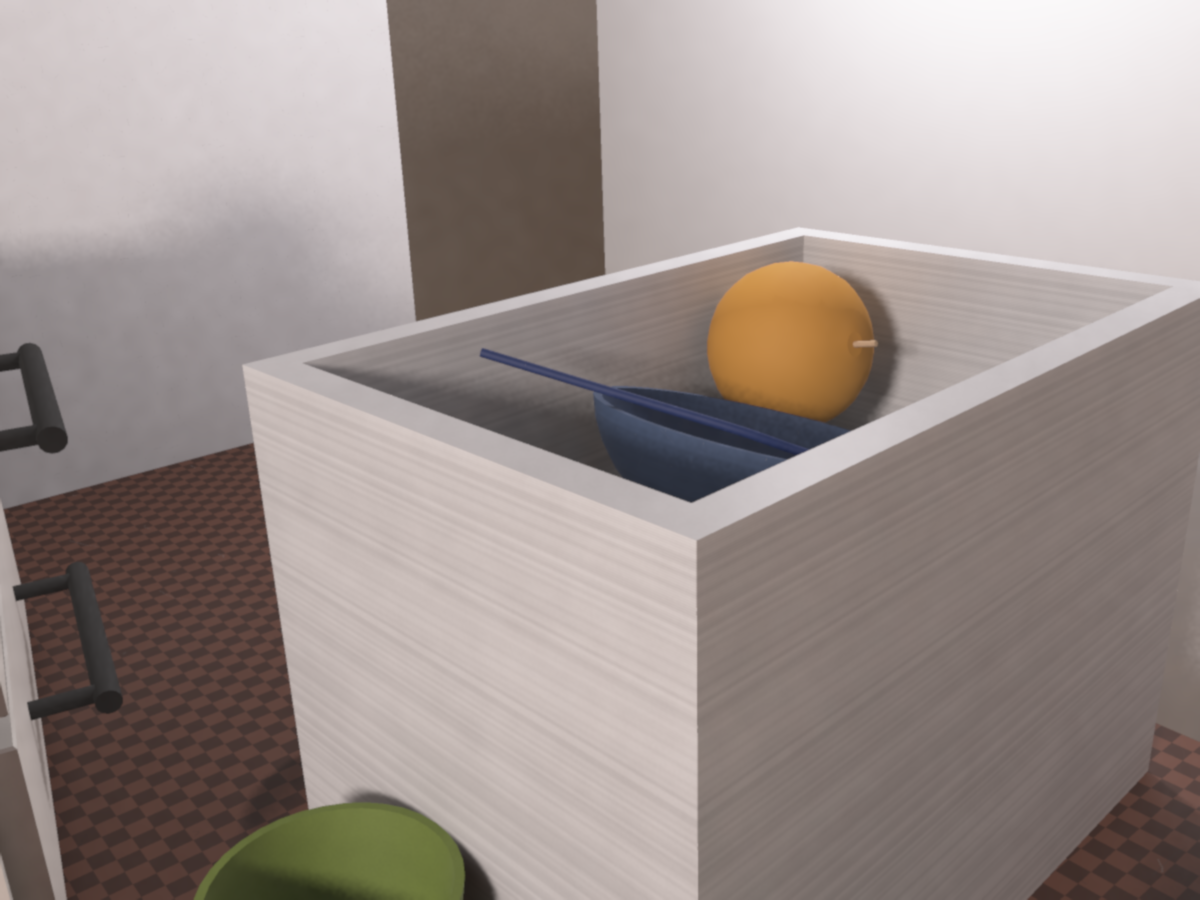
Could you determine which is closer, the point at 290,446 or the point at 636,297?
the point at 290,446

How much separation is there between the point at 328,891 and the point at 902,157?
26.90 inches

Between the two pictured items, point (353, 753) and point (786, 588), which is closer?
point (786, 588)

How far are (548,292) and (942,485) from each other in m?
0.199

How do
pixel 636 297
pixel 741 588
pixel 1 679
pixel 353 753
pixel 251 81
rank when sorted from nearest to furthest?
pixel 741 588, pixel 1 679, pixel 353 753, pixel 636 297, pixel 251 81

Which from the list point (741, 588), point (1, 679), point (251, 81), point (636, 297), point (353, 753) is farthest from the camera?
point (251, 81)

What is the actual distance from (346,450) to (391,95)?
0.676 meters

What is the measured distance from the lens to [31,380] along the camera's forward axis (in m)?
0.502

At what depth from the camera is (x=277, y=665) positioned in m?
0.629

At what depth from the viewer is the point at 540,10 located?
9.136ft

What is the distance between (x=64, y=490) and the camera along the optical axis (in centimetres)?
86.7

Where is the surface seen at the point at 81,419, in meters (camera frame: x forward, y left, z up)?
(0.862, 0.382, 0.022)

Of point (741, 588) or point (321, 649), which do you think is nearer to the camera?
point (741, 588)

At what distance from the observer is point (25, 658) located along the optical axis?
55.1cm

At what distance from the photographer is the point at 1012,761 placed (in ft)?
1.331

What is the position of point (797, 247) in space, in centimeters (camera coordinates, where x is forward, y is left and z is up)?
(55.8, -9.4, 9.7)

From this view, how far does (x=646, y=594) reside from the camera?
267 millimetres

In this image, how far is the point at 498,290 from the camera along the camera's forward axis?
9.726 ft

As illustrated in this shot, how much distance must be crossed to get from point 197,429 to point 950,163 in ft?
1.987

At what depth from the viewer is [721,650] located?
0.873 ft

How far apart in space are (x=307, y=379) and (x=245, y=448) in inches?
23.90

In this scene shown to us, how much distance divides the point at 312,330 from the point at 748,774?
75.1 centimetres

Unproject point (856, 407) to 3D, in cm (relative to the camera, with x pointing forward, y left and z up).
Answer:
(56.4, -12.4, 2.1)
